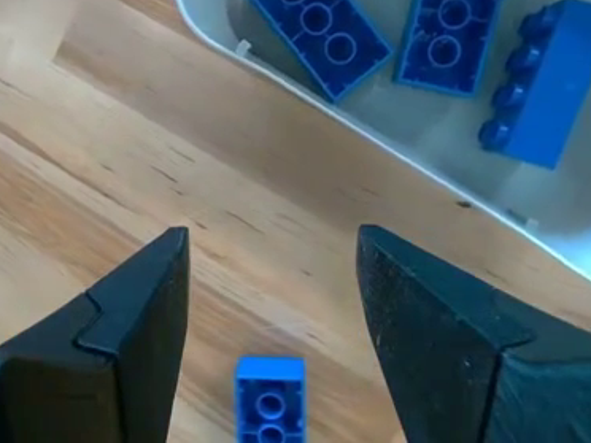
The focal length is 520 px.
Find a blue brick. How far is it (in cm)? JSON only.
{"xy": [540, 96], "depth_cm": 20.2}
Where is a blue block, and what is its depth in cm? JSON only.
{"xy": [310, 11], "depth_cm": 22.1}
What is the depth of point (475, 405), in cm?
6.4
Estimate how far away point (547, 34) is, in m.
0.205
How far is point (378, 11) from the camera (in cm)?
23.8
